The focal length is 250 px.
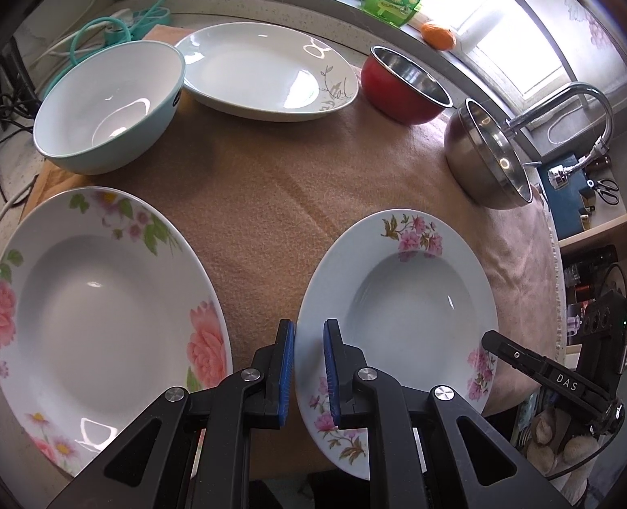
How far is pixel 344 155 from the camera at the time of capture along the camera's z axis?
7.88 inches

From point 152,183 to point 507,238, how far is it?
421 mm

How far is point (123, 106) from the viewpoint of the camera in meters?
0.114

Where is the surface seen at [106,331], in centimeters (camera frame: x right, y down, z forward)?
(-12.4, 4.5, 10.6)

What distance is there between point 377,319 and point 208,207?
0.134m

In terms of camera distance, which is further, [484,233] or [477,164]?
[484,233]

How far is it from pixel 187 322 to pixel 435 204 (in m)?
0.237

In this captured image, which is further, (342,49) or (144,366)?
(342,49)

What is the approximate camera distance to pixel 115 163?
0.340 ft

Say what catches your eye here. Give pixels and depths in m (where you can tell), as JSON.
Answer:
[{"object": "plain steel mixing bowl", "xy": [488, 163], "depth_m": 0.189}, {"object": "tan fleece cloth", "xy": [273, 195], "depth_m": 0.169}, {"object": "chrome tap", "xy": [548, 104]}, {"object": "grey leaf sprig", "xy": [334, 86], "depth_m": 0.212}]

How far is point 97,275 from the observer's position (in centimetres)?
10.8

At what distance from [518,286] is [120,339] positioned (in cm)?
44.7

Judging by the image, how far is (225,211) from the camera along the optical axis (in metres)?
0.153

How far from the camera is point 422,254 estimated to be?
0.174m

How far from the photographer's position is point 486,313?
18.3cm

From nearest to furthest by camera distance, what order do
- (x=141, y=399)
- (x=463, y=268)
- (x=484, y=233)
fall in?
(x=141, y=399) → (x=463, y=268) → (x=484, y=233)

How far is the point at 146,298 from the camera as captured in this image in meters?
0.115

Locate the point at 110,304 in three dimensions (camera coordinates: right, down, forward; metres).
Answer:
(-0.121, 0.029, 0.111)
